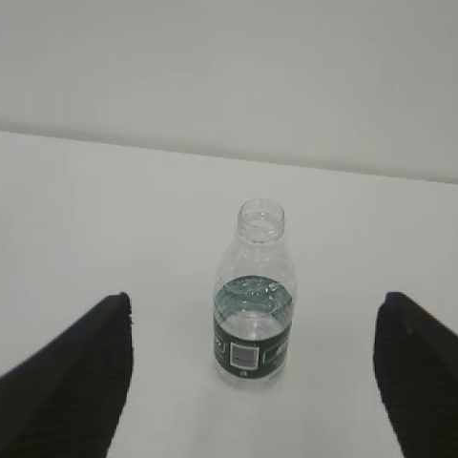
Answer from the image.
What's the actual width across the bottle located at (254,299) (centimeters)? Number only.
5.8
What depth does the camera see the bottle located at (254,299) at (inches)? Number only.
12.5
